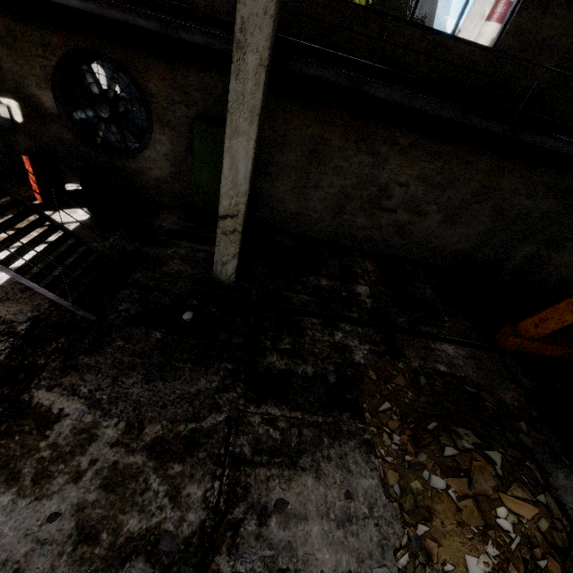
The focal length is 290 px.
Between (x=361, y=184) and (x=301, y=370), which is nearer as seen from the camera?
(x=301, y=370)

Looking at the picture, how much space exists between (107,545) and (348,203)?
7.89m

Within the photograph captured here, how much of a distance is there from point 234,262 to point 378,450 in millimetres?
4021

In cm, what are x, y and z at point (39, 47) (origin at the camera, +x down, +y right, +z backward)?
(-506, -522, -606)

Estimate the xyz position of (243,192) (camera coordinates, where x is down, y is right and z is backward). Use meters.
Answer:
(-1.57, -0.73, -4.81)

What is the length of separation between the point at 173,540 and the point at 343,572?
71.8 inches

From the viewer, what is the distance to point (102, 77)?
10.2 m

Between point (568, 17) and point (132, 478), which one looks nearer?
point (132, 478)

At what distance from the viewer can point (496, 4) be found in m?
59.1

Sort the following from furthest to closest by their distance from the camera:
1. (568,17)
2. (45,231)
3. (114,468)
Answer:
(568,17), (45,231), (114,468)

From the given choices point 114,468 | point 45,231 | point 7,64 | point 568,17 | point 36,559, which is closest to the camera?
point 36,559

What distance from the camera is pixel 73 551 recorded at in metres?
2.73

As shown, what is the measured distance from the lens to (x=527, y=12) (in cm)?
548

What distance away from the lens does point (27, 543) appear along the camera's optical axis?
2.70 m

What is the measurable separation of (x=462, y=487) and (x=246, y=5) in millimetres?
6411

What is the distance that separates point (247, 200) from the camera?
16.1 ft

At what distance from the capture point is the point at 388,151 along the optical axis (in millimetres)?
7102

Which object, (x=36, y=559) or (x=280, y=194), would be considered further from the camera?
(x=280, y=194)

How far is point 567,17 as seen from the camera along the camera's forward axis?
5504 millimetres

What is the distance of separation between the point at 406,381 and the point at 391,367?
348 millimetres

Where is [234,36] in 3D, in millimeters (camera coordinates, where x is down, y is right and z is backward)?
(-3117, -652, -3568)

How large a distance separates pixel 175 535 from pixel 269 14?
5.94 m

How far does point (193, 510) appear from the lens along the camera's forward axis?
3156mm
